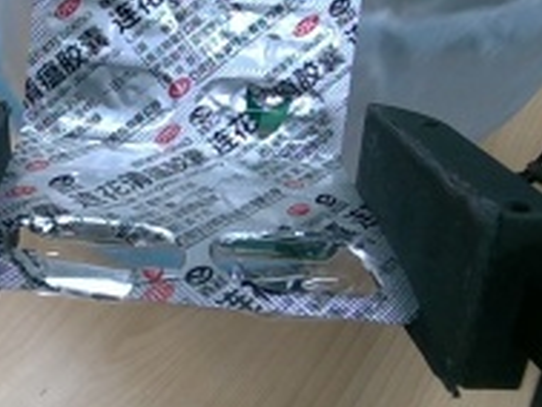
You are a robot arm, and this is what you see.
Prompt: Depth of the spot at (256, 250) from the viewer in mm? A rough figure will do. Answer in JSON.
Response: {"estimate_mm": 94}

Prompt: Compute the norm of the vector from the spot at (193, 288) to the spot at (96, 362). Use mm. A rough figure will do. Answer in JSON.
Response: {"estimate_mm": 322}

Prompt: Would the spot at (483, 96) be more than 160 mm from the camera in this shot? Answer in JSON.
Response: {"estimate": true}

